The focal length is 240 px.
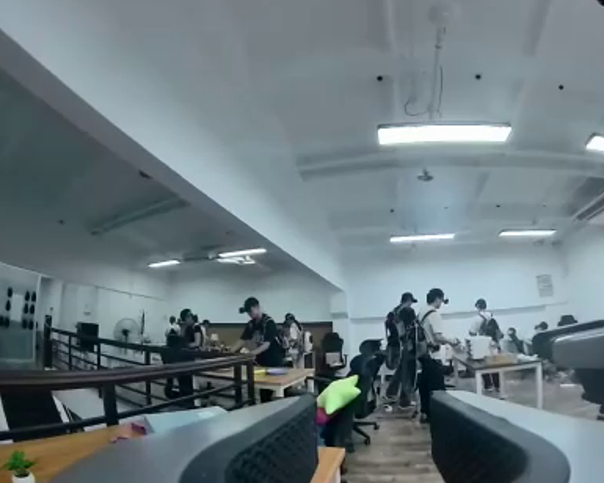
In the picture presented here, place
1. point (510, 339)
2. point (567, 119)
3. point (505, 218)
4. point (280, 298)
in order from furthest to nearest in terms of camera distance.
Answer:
point (280, 298) → point (505, 218) → point (510, 339) → point (567, 119)

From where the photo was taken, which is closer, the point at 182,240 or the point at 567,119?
the point at 567,119

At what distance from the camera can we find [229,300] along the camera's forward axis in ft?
19.606

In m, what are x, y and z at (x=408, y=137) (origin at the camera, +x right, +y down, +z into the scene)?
(0.864, -0.936, 1.855)

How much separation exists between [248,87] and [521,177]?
4101 mm

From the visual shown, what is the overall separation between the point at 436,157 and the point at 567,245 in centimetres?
465.2

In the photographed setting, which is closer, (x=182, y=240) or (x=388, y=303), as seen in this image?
(x=388, y=303)

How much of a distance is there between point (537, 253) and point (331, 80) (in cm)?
580.9

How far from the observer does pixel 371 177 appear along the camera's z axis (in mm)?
3558

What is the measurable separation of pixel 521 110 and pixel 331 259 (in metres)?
3.976

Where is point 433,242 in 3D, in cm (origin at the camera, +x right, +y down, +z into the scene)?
(301.5, -5.4, 492.3)

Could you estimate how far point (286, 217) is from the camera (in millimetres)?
3045

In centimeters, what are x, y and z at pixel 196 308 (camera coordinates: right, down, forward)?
(-284.1, 166.9, 619.2)

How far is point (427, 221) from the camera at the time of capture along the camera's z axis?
450.5 cm

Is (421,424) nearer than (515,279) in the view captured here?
Yes

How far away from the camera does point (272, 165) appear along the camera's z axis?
2812 mm

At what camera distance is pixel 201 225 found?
16.916 ft

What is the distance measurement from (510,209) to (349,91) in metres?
3.956

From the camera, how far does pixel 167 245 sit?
20.138 feet

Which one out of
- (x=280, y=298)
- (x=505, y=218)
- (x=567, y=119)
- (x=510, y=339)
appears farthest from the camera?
(x=280, y=298)

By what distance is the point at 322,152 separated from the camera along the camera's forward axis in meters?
3.278

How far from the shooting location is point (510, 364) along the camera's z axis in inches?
58.08

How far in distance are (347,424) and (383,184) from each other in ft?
11.111
